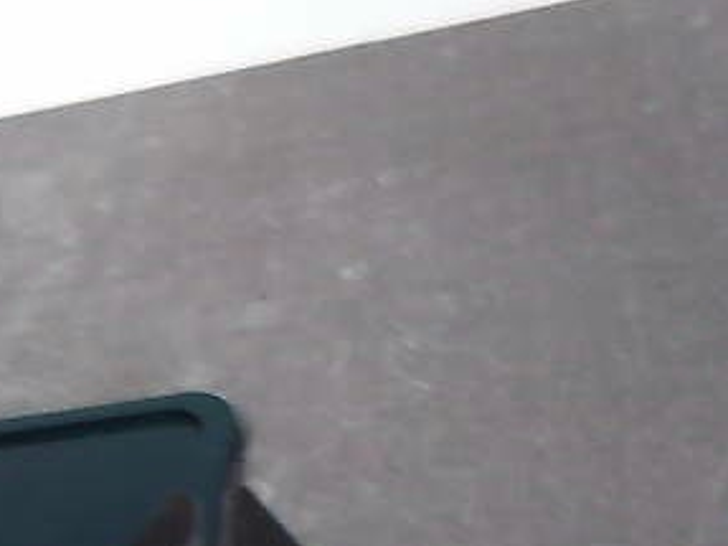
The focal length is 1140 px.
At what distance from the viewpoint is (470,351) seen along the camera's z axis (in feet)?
1.42

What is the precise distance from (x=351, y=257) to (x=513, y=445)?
14.8 cm

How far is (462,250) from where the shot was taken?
49.2cm

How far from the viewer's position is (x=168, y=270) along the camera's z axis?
52.8 centimetres

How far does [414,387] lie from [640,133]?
0.20 m

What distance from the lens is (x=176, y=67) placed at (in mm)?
728

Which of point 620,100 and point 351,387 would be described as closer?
point 351,387

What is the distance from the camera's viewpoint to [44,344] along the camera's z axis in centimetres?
49.2

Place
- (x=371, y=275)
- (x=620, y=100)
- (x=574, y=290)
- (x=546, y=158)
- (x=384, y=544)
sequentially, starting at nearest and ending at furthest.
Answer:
(x=384, y=544) → (x=574, y=290) → (x=371, y=275) → (x=546, y=158) → (x=620, y=100)

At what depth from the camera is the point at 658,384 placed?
1.302 feet

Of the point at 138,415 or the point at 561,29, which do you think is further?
the point at 561,29

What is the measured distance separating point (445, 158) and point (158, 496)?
0.820 ft

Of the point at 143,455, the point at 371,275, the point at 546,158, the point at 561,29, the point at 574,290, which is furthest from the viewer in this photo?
the point at 561,29

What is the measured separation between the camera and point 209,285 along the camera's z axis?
19.97 inches

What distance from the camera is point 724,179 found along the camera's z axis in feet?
1.65

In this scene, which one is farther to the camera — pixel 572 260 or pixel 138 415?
pixel 572 260

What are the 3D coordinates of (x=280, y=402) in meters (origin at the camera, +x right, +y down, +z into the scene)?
(-0.031, 0.048, 0.426)

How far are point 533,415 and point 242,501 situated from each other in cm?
28.9

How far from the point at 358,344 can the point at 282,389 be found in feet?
0.12

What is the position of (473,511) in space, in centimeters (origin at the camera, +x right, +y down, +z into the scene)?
(3.3, 7.3, 36.1)

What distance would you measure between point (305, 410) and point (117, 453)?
7.1 cm

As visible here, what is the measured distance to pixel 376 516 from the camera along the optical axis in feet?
1.20

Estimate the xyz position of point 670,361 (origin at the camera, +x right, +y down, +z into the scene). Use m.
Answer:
(0.102, 0.030, 0.406)
